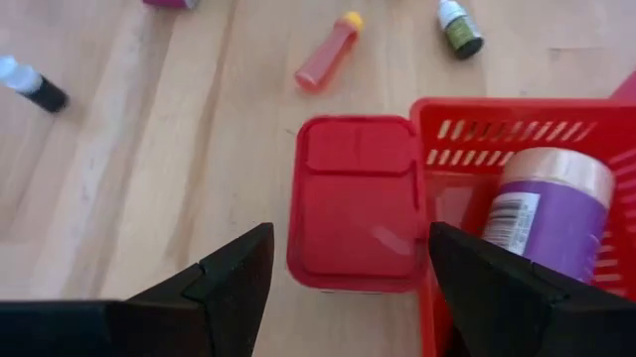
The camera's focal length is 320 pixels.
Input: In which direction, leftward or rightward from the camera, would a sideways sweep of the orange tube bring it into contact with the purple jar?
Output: rightward
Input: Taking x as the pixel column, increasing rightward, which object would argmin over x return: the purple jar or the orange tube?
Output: the orange tube
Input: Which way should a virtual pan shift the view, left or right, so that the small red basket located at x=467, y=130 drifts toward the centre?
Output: right
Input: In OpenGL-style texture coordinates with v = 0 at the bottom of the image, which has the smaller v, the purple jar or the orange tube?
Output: the purple jar
